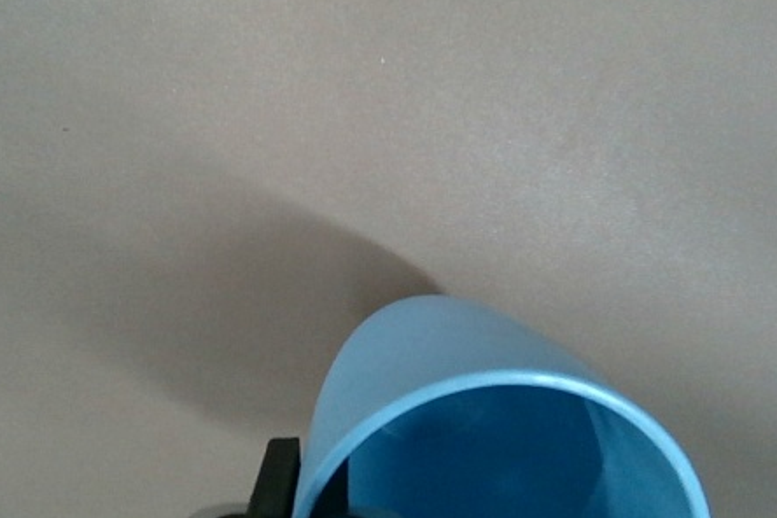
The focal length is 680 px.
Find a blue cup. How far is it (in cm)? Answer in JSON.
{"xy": [466, 422], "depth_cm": 22.2}
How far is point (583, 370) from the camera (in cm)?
15.1
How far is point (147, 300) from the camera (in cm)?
22.5
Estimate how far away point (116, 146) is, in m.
0.213
